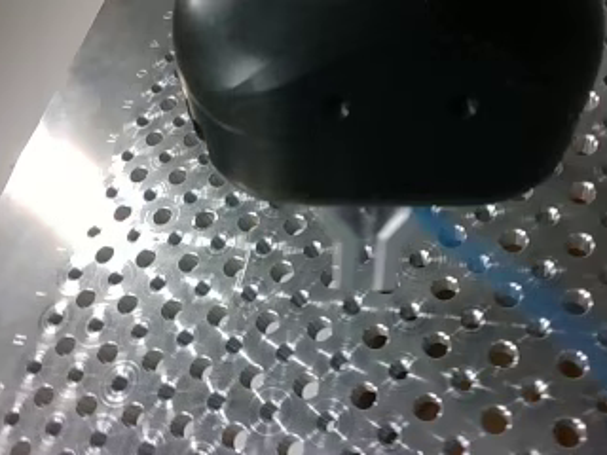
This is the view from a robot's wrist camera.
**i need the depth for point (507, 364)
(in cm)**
Approximately 17.7 centimeters.

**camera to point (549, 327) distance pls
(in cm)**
Approximately 17.8 centimeters.

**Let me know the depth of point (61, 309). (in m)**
Approximately 0.236 meters.

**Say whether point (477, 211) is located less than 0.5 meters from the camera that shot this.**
Yes.

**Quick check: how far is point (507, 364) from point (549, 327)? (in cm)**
Approximately 1.8 centimeters.

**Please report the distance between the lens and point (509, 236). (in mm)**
Approximately 196 millimeters.

